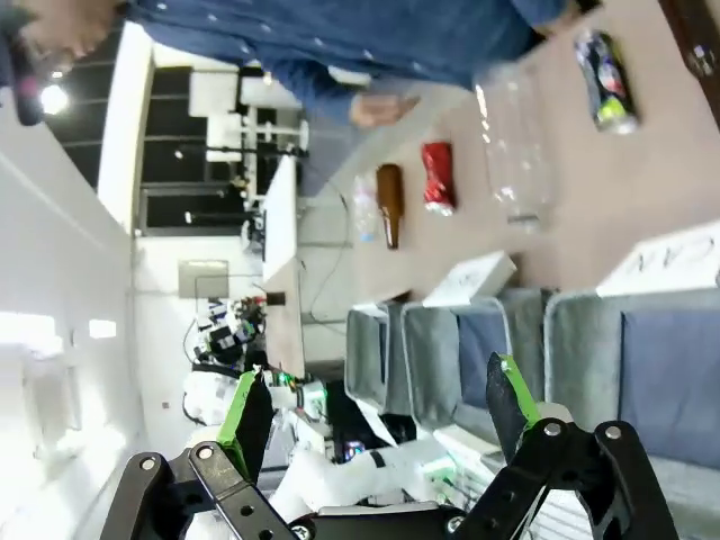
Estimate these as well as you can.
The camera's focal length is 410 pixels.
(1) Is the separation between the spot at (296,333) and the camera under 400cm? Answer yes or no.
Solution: yes
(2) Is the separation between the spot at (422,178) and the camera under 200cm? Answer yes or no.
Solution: yes
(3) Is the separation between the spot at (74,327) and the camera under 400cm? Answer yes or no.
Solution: yes
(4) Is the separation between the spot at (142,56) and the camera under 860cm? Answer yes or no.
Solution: yes
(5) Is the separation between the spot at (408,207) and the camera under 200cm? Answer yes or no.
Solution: yes
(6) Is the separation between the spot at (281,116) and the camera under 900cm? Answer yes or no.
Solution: yes
